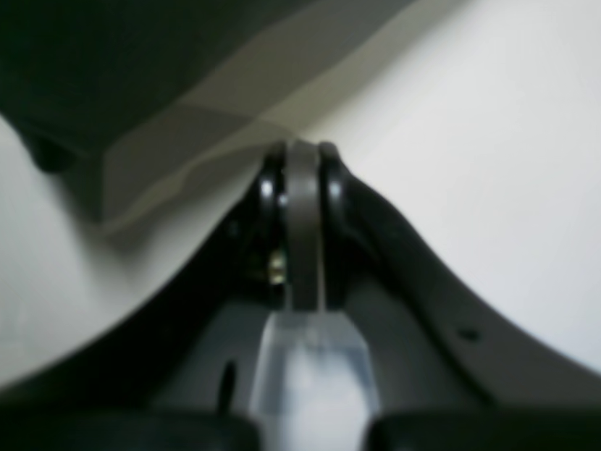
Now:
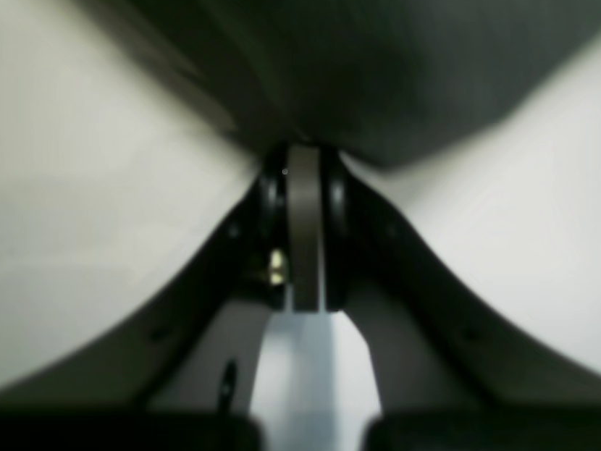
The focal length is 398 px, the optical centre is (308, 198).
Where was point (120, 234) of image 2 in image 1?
[150, 264]
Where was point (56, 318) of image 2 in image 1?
hidden
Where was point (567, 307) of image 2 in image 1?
out of view
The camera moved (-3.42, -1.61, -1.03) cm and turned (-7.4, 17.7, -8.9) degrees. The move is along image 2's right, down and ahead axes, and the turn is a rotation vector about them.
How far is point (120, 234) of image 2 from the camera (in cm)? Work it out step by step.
Same point in image 1: (150, 264)
Lens distortion: small
Without the rotation = (150, 264) rotated by (7.4, -17.7, 8.9) degrees = (-22, 179)
Disparity in x = -22 - 120 = -142 px
Pixels from centre = -22 - 308 = -330 px
Depth = (focal length * move right - pixels from centre * move ahead) / disparity = (398 * (-3.42) - (-330) * (-1.03)) / (-142) = (-1361.16 - 339.9) / (-142) = -1701.06 / (-142) = 12.0 cm
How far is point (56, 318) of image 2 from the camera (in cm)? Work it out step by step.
Same point in image 1: hidden, so can't triangulate
Depth by eye: about 12.5 cm
